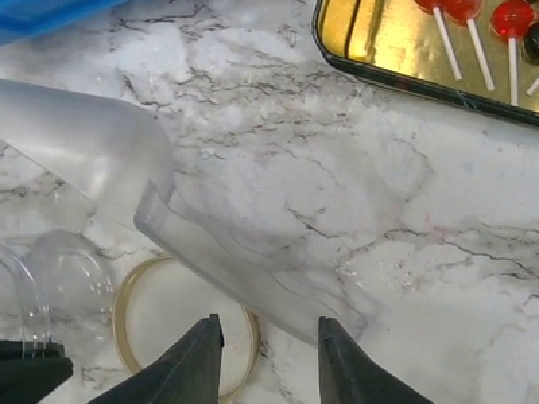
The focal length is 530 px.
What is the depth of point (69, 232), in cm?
30.5
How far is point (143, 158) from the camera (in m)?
0.239
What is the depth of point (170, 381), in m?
0.097
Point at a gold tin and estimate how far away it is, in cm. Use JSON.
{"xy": [372, 34], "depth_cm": 22.4}
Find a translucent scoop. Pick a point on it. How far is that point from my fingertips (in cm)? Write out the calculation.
Where the fingertips would meet: at (267, 330), depth ≈ 14.9 cm
Translucent scoop: at (103, 146), depth ≈ 22.7 cm
Forward = object depth − fingertip depth = 22.7 − 14.9 = 7.8 cm
Right of the fingertips ≈ -7.4 cm
Down from the fingertips ≈ -6.9 cm
Total distance = √(forward² + right² + down²) = √(7.8² + (-7.4)² + (-6.9)²) = 12.8 cm
